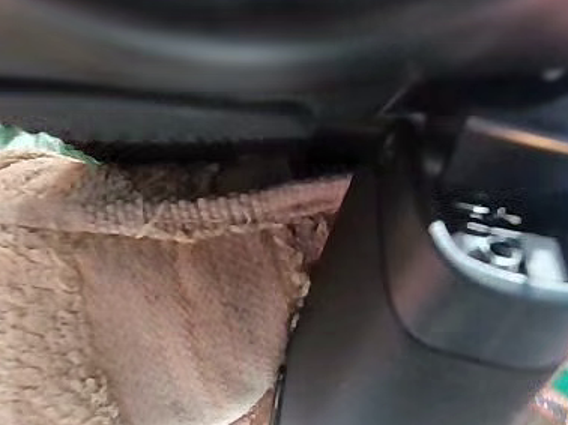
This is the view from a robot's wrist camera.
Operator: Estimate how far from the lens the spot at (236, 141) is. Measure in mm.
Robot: 80 mm
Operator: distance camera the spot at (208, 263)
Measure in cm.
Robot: 7.7 cm
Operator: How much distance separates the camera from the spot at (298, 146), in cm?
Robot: 7.7 cm
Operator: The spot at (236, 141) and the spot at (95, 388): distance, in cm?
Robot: 5.0 cm
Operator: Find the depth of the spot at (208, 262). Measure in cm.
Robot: 7.7 cm
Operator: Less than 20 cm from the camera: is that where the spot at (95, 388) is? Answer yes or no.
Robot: yes
